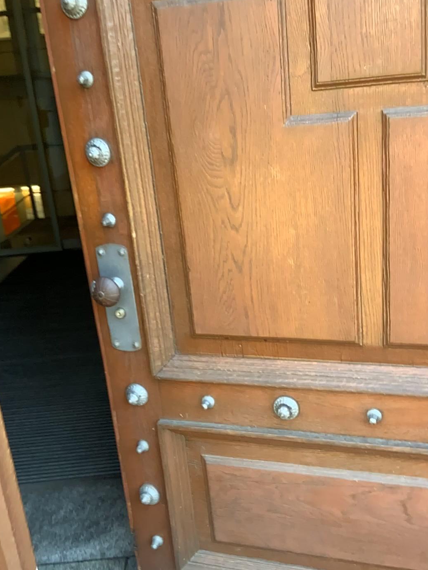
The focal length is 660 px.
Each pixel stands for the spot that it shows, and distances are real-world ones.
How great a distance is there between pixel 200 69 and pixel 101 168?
1.04ft

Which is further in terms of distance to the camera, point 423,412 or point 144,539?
point 144,539

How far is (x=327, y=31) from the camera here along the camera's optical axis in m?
1.25

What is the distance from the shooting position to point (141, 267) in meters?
1.56

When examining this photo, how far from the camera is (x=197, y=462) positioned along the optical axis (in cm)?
171

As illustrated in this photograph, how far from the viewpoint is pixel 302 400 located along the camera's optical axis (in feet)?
4.95

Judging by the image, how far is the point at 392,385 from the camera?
1.43 m

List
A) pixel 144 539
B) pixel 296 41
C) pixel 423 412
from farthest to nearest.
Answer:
pixel 144 539 → pixel 423 412 → pixel 296 41

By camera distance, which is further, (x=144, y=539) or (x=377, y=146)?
(x=144, y=539)

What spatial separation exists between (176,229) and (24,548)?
0.73 m

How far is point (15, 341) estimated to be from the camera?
4290mm

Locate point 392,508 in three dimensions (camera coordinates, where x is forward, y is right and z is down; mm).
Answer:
(1526, 418, 523)

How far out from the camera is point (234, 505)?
1700 mm

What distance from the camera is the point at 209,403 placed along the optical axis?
1.62 metres

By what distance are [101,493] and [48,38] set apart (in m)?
1.79

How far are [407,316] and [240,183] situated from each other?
45 centimetres

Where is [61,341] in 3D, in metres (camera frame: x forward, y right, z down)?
(4.32, -0.99, 0.37)

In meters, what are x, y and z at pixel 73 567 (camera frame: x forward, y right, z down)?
(2.20, -0.47, 0.95)

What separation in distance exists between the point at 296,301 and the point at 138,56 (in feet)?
2.02

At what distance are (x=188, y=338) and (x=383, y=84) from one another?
715 millimetres

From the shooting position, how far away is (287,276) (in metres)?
1.44

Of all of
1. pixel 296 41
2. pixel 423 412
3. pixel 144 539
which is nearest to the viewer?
pixel 296 41
